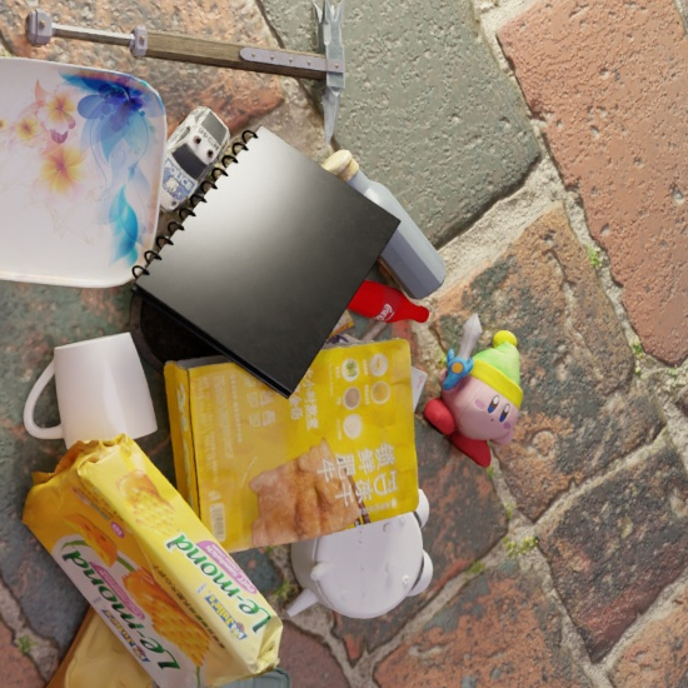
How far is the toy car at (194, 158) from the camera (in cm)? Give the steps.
Edges: (223, 121), (160, 207)
Physical size ≈ 9.6 cm
Size in the image = √((223 − 160)² + (207 − 121)²) = 107 px
Focal length ≈ 1150 px
Depth = focal length × physical size ÷ size in the image = 1150 × 9.6 ÷ 107 = 103.2 cm
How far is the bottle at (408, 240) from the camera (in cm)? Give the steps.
Edges: (330, 155), (436, 291)
Physical size ≈ 16.9 cm
Size in the image = √((436 − 330)² + (291 − 155)²) = 172 px
Depth = focal length × physical size ÷ size in the image = 1150 × 16.9 ÷ 172 = 113.0 cm
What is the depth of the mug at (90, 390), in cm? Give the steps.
Edges: (23, 410), (154, 410)
Physical size ≈ 11.4 cm
Size in the image = 154 − 23 = 131 px
Depth = focal length × physical size ÷ size in the image = 1150 × 11.4 ÷ 131 = 100.1 cm
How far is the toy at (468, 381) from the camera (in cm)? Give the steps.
Edges: (512, 332), (455, 447)
Physical size ≈ 13.3 cm
Size in the image = √((512 − 455)² + (447 − 332)²) = 128 px
Depth = focal length × physical size ÷ size in the image = 1150 × 13.3 ÷ 128 = 119.5 cm
